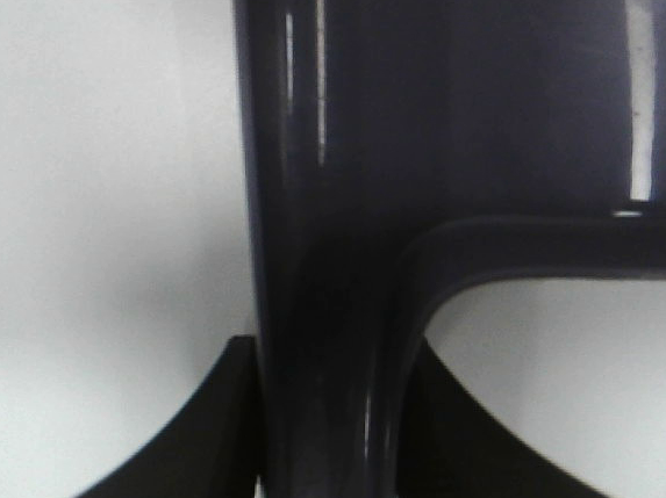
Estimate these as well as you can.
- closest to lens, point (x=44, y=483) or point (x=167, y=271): point (x=167, y=271)
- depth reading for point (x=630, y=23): 3.8 in
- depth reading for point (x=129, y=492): 2.7 in
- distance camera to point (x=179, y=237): 4.4 in
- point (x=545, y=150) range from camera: 4.1 in
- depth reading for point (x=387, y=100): 4.0 in
